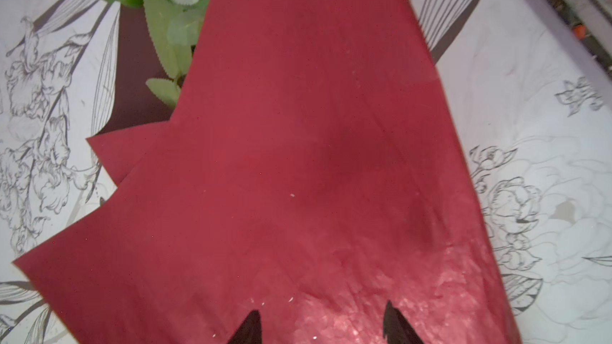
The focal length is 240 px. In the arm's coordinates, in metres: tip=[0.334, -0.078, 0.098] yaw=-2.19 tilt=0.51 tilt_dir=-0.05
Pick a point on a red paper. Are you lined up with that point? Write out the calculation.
Red paper: at (296, 205)
Going straight down, the gripper lands at: (340, 281)
Offset right in the image ≈ -0.027 m
Offset up in the image ≈ 0.038 m
Image right, in the arm's axes = (cos(yaw), sin(yaw)) = (cos(-2.19), sin(-2.19)) = (-0.580, -0.814)
Image up, in the arm's axes = (-sin(yaw), cos(yaw)) = (0.814, -0.580)
Move = offset right × image right + offset up × image up = -0.027 × (-0.580, -0.814) + 0.038 × (0.814, -0.580) = (0.047, 0.000) m
New position = tip + move = (0.334, -0.078) + (0.047, 0.000) = (0.381, -0.078) m
Length of the move = √(0.047² + 0.000²) = 0.047 m
Lined up (within 0.02 m)? 0.047 ≥ 0.02, so no
